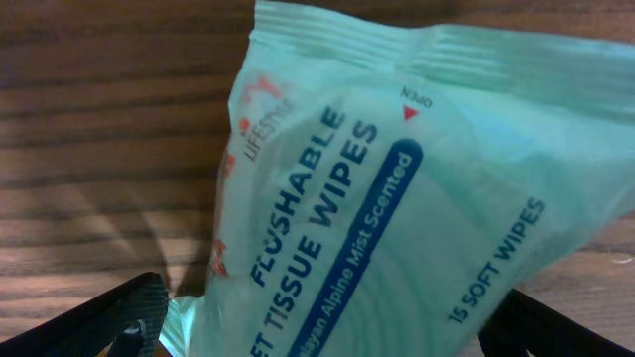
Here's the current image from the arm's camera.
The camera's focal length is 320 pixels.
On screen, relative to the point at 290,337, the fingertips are higher.
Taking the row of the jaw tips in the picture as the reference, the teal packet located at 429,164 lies above it.
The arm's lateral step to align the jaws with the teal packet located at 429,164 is 0.017 metres right.
